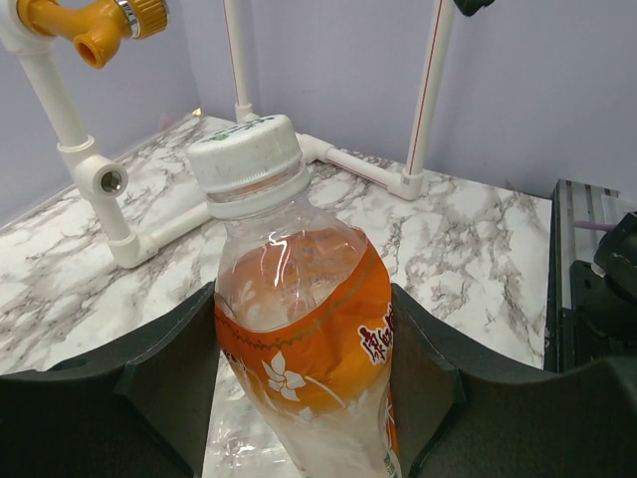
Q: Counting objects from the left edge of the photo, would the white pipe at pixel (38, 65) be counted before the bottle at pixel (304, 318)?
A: Yes
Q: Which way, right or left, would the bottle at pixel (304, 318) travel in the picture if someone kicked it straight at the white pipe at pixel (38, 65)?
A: Left
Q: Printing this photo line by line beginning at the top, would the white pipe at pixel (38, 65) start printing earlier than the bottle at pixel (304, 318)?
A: Yes
